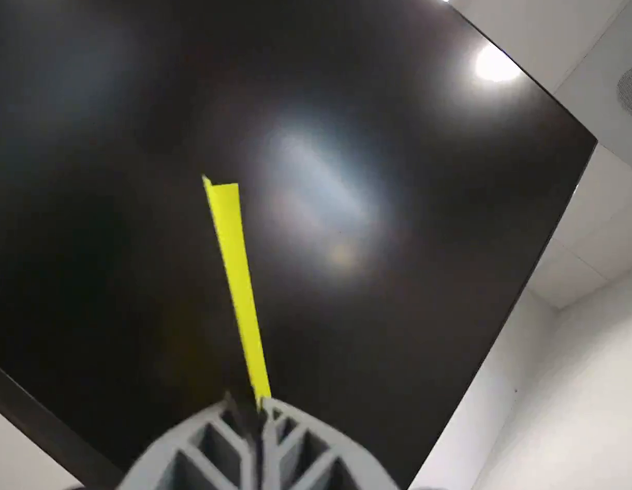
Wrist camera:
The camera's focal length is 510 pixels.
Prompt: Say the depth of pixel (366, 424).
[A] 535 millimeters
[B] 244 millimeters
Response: B

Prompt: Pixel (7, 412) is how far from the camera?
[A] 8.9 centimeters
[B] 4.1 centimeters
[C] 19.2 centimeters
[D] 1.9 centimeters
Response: C

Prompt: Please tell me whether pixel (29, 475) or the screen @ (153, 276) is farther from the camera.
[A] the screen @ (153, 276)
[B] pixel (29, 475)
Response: B

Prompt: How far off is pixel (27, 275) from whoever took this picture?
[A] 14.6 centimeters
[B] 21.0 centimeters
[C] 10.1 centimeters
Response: B

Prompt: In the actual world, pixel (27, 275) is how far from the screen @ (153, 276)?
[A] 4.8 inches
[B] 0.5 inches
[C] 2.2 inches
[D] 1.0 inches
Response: C

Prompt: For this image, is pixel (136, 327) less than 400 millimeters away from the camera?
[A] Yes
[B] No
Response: A

